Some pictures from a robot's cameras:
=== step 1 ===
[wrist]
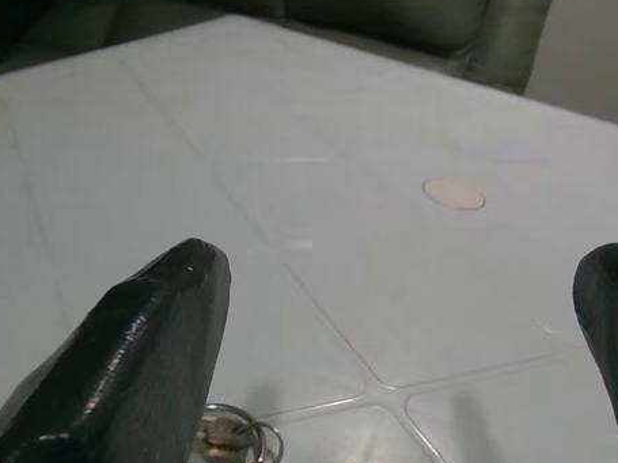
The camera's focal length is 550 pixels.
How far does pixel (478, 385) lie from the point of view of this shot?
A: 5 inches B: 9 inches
B: 9 inches
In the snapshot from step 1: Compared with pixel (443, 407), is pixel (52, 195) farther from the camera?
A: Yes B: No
A: Yes
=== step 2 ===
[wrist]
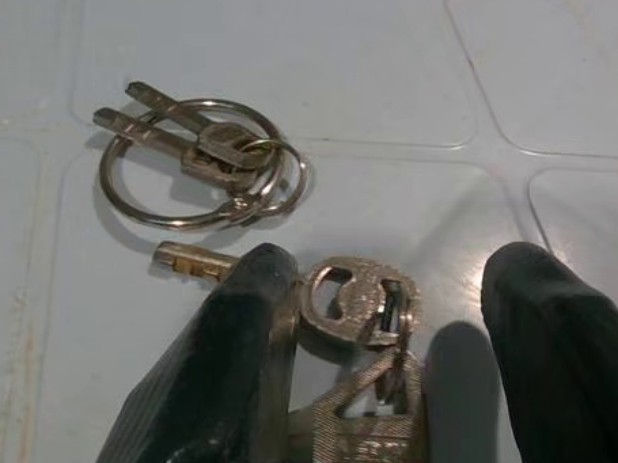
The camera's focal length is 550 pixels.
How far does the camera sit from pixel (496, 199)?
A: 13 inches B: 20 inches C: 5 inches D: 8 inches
C: 5 inches
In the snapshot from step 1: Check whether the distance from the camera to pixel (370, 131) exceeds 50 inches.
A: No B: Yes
A: No
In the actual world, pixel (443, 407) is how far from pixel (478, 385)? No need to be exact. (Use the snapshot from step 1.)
1 inch
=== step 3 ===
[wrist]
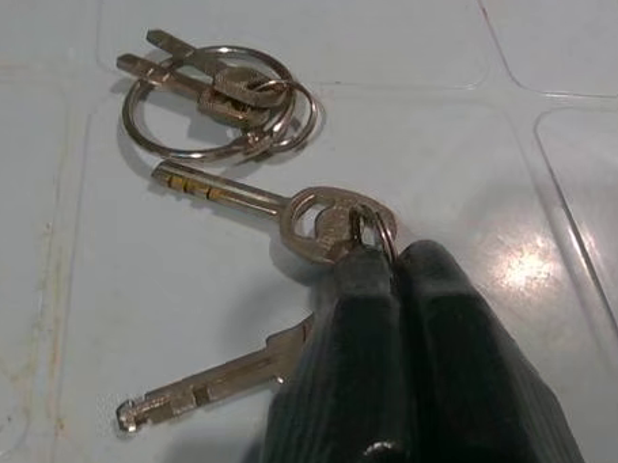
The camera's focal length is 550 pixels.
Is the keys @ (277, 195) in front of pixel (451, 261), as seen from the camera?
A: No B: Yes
A: No
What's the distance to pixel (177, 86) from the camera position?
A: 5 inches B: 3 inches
A: 5 inches
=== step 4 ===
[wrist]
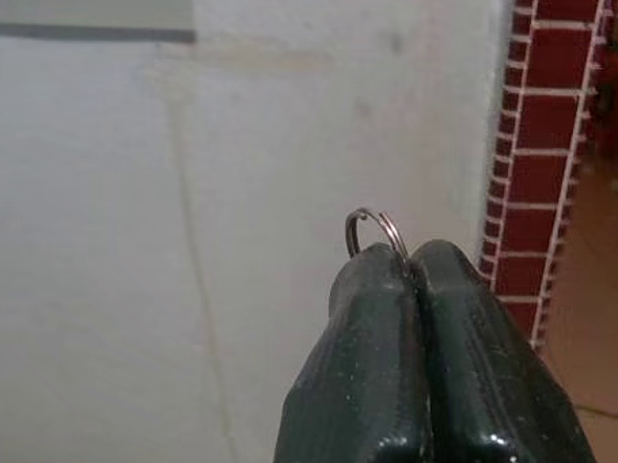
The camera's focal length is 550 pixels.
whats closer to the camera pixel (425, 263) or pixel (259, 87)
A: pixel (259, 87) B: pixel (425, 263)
B: pixel (425, 263)
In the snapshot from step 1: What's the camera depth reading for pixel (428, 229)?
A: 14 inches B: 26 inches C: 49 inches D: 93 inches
A: 14 inches
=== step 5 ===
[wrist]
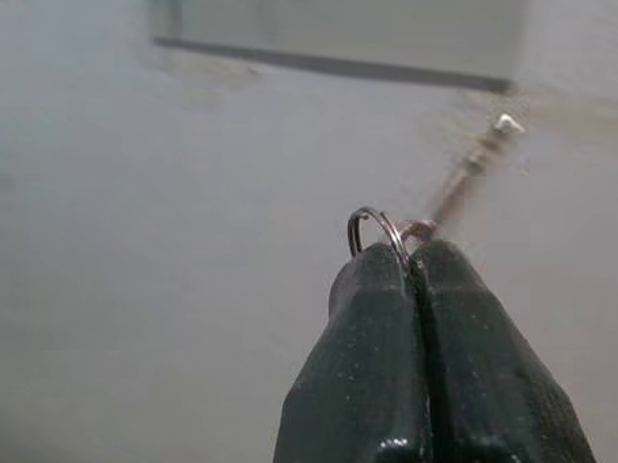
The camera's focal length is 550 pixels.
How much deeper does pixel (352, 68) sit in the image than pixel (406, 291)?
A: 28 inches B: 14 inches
B: 14 inches
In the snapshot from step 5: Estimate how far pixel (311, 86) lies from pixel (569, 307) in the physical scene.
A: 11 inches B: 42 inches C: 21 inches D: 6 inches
A: 11 inches
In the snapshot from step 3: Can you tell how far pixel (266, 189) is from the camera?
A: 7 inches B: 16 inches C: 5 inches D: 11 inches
C: 5 inches
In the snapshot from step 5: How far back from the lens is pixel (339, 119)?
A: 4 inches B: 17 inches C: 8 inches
B: 17 inches
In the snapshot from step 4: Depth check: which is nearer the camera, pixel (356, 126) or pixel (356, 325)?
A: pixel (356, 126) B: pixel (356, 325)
B: pixel (356, 325)
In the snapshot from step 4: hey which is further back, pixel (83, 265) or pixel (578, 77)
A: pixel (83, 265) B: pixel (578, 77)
A: pixel (83, 265)
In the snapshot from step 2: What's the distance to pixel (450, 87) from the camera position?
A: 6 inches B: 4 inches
A: 6 inches
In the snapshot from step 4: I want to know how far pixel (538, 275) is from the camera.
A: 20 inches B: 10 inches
A: 20 inches
